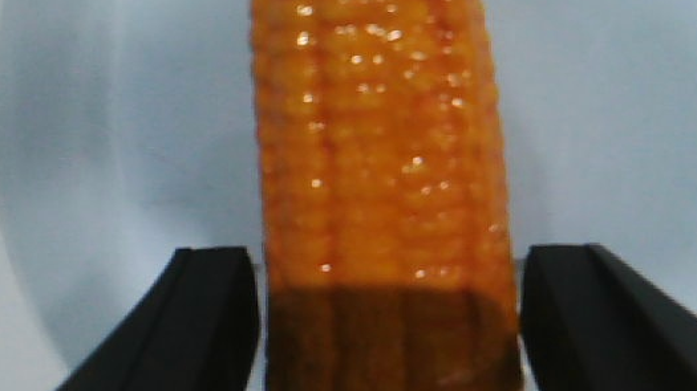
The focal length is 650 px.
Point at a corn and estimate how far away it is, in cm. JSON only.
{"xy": [393, 349], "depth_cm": 9.1}
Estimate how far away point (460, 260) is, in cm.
9.3
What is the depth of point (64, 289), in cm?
12.7
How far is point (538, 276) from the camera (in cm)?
10.3
